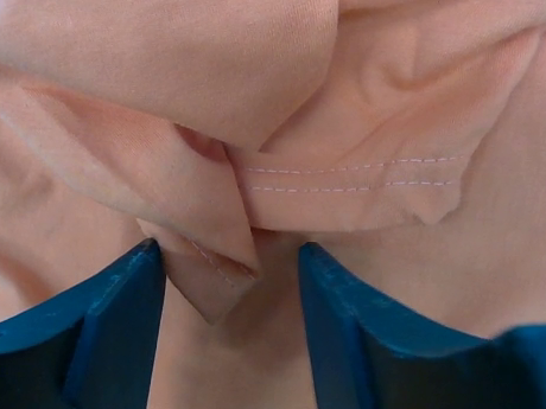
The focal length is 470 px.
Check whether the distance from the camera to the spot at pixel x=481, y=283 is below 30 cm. yep
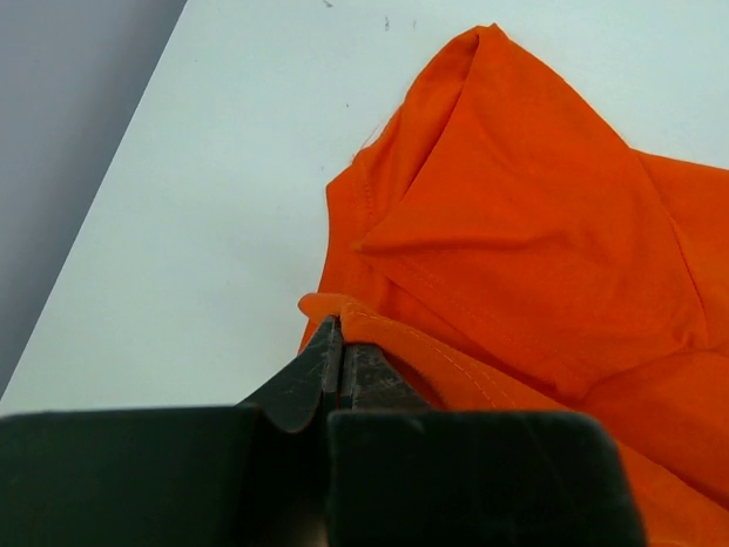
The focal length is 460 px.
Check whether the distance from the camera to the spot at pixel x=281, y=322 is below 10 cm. nope
